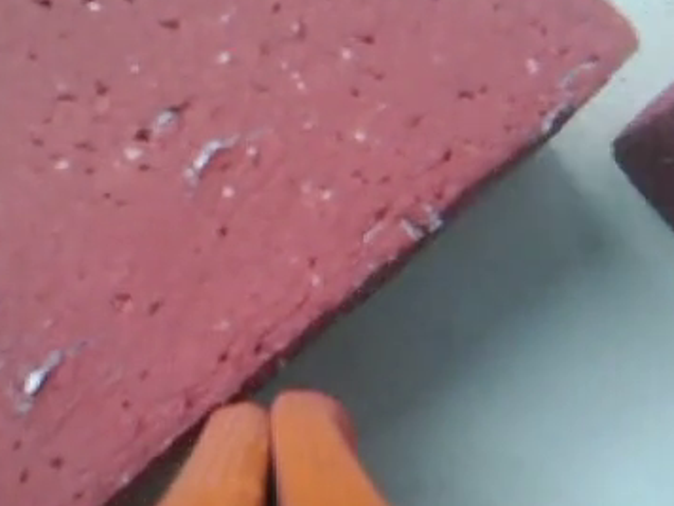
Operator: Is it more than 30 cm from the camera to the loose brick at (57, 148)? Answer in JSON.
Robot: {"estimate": false}
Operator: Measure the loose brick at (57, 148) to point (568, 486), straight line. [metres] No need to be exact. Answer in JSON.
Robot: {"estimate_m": 0.11}
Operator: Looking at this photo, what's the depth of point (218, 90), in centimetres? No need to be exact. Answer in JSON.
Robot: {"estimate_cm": 12}
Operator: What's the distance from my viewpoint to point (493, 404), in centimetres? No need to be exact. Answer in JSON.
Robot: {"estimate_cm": 17}
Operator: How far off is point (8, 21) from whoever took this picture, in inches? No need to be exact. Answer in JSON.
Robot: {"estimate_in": 5}
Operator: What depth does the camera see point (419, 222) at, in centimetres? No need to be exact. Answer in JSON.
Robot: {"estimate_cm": 12}
